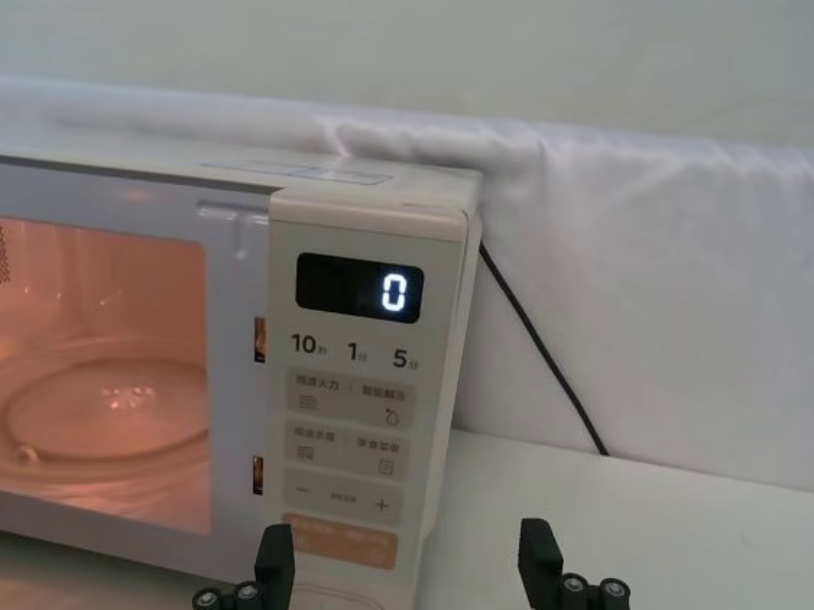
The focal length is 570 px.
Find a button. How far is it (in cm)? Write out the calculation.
Position in the image: (369, 502)
Edge pixels: (284, 486), (400, 507)
Size in pixels = sqrt((400 - 284)**2 + (507 - 486)**2) = 118 px
True size ~ 5.7 cm
Depth = focal length * true size / size in pixels = 570 * 5.7 / 118 = 27.5 cm
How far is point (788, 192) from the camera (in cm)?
43.4
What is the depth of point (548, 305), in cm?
51.2
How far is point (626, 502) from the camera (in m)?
0.490
